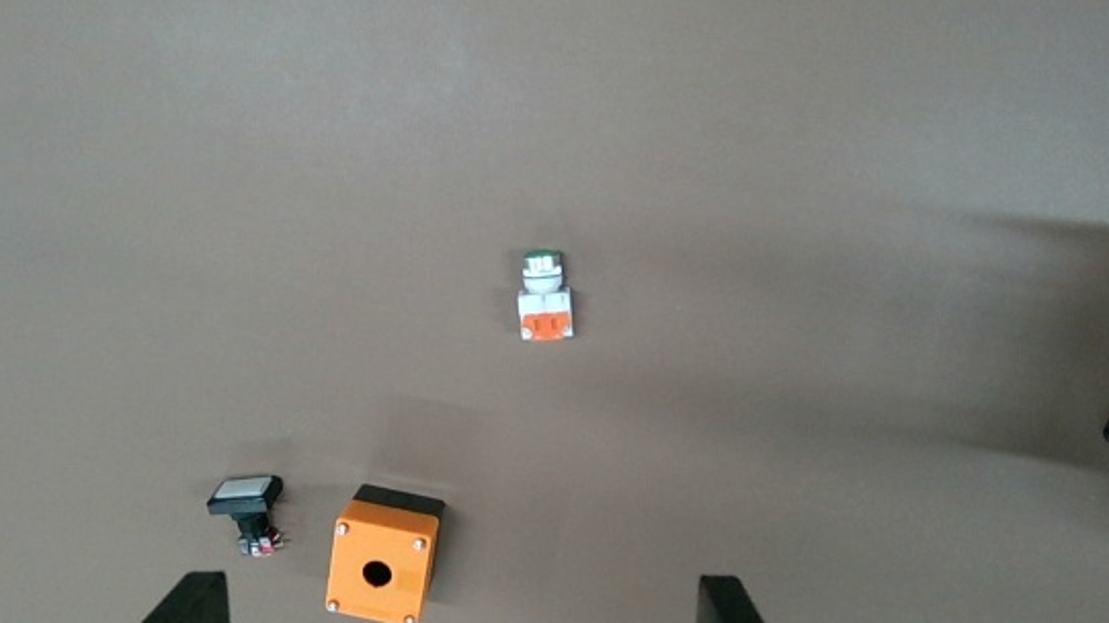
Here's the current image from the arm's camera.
the orange box at <386, 531> width estimate: 74 millimeters.
